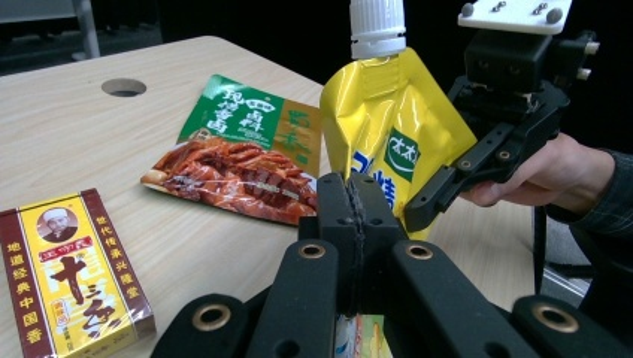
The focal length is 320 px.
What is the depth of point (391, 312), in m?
0.077
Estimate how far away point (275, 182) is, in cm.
32.3
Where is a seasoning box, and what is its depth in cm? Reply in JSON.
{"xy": [82, 311], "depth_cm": 18.2}
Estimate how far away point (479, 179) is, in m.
0.195
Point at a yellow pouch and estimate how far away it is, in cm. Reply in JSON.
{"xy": [396, 130], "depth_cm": 15.0}
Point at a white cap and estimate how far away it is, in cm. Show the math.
Position in the image: (376, 15)
Endpoints: (352, 30), (405, 27)
Span in pixels = sqrt((405 - 352)^2 + (30 - 27)^2) = 53 px
True span: about 2.3 cm
Depth = focal length * true span / span in pixels = 320 * 2.3 / 53 = 13.9 cm
